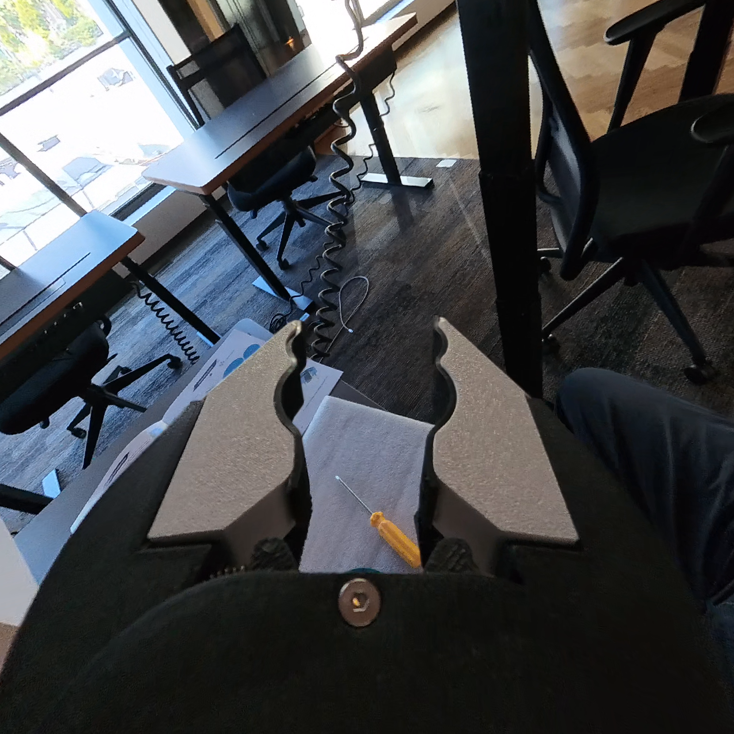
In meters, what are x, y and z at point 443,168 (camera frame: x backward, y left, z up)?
(-2.126, -0.473, 1.221)

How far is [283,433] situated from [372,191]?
2.503 metres

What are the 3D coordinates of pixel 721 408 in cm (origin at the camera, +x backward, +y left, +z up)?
(-93.6, -94.0, -10.7)

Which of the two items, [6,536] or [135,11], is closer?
[6,536]

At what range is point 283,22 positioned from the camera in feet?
9.262

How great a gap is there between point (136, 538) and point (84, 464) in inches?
81.83

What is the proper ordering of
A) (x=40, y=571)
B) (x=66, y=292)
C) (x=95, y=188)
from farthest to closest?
(x=95, y=188), (x=66, y=292), (x=40, y=571)

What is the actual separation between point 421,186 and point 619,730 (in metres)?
2.343

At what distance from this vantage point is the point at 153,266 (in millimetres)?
2940

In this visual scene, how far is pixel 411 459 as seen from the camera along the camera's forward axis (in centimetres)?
43.3

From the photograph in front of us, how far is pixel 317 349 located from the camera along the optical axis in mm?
1656

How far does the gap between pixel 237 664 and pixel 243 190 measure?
1586 millimetres

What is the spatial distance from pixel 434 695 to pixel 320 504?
0.429m

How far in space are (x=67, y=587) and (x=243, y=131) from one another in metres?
1.721

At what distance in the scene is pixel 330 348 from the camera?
1625mm

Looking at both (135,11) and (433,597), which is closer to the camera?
(433,597)

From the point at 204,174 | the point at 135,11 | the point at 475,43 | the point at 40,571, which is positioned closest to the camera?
the point at 475,43

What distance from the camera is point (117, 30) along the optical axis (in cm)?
249.3

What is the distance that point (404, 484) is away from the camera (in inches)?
16.55

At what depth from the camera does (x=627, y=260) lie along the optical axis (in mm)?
1053

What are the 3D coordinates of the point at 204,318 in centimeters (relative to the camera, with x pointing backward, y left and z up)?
(-218.4, 99.1, 30.2)

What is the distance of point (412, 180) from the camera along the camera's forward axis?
2113mm

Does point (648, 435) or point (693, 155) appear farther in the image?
point (693, 155)
